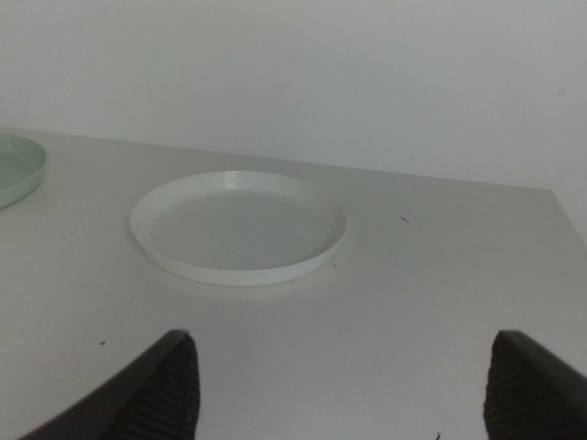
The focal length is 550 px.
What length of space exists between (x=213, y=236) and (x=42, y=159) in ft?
0.734

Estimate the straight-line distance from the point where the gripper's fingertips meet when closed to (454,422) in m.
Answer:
0.235

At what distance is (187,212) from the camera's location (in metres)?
0.517

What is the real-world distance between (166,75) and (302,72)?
155 mm

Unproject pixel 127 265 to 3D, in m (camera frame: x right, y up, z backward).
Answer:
(-0.129, -0.036, -0.441)

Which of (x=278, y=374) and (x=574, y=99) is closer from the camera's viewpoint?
(x=278, y=374)

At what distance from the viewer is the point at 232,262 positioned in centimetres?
45.0

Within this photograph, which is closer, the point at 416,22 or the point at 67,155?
the point at 416,22

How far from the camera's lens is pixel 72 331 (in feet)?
1.216

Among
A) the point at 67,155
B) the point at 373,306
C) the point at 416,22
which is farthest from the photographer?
the point at 67,155

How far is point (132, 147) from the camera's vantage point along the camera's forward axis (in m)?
0.658

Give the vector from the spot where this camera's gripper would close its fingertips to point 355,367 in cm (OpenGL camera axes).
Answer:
(2.8, -6.4, -23.8)

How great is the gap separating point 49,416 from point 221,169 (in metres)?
0.359

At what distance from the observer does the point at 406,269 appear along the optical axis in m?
0.461

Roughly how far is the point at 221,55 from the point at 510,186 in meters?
0.361

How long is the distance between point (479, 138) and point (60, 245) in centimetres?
44.2

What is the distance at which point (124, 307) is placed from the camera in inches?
15.57

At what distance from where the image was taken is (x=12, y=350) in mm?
352

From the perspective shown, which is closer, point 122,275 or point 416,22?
point 122,275

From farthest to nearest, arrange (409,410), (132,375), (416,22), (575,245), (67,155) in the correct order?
(67,155) > (416,22) > (575,245) > (409,410) > (132,375)

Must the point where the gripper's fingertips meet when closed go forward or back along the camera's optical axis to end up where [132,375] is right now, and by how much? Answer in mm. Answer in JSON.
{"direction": "back", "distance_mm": 25}

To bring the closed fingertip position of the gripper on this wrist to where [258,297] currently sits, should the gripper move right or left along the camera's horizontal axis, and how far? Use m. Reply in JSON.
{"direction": "left", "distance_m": 0.038}

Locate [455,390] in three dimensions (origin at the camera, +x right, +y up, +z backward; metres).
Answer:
(0.101, -0.107, -0.343)

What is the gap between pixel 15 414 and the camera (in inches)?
12.23

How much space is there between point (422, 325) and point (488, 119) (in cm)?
30.4

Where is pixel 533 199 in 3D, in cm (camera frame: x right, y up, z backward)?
(26.7, 2.2, -60.6)

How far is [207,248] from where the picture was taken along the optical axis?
46.5 cm
